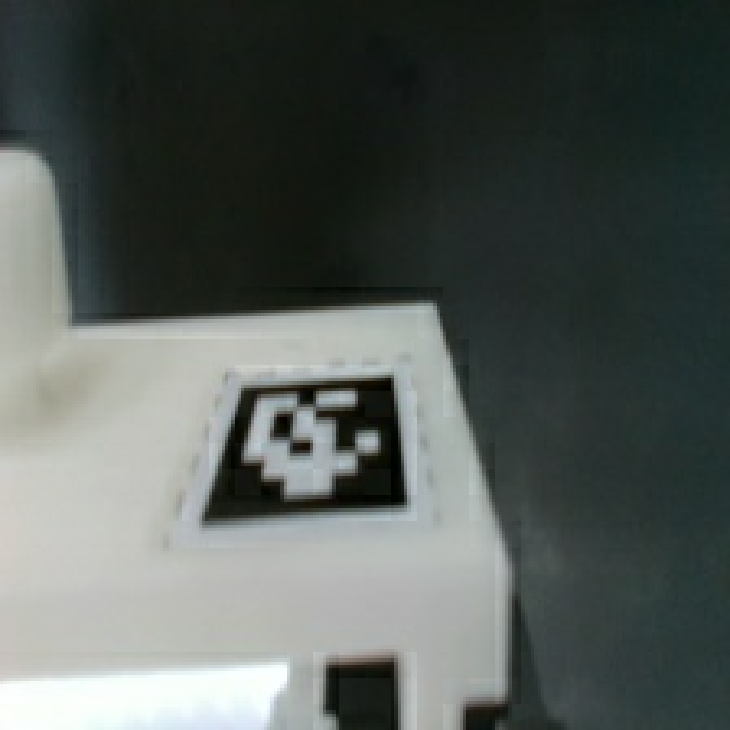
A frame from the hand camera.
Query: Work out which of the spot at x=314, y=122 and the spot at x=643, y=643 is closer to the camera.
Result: the spot at x=314, y=122
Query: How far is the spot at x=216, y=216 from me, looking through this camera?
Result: 129 mm
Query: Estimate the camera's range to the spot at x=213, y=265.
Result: 131 mm
